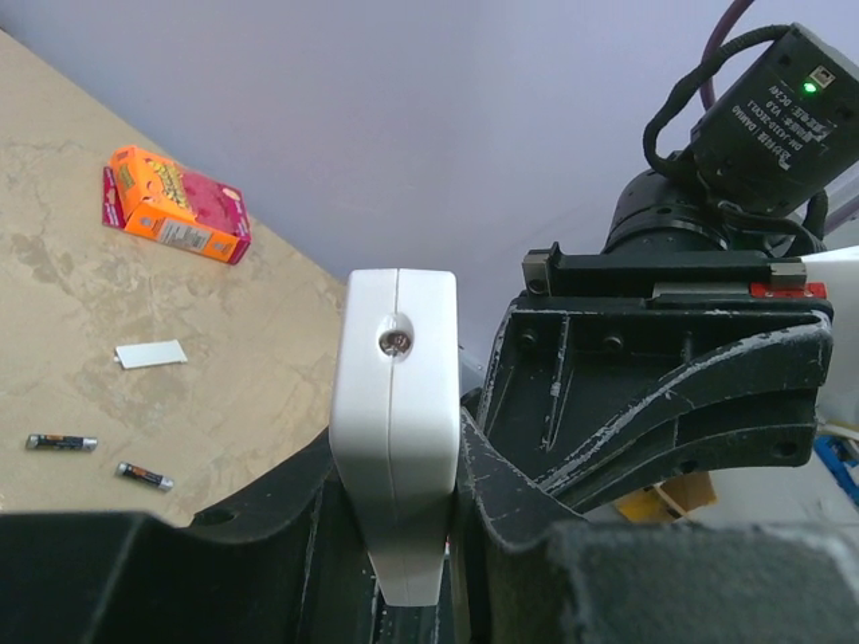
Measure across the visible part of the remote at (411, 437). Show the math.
True span ≈ 1.9 cm
Opposite edges: (329, 435), (458, 439)
Span in pixels = √((458 - 329)² + (439 - 435)²) = 129 px
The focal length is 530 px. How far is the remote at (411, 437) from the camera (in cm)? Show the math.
Depth = focal length × true span / span in pixels = 530 × 1.9 / 129 = 7.8 cm
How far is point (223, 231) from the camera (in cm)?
60.9
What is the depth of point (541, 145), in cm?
71.5
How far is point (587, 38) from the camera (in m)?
0.637
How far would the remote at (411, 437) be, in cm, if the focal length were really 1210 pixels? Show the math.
Depth = focal length × true span / span in pixels = 1210 × 1.9 / 129 = 17.8 cm
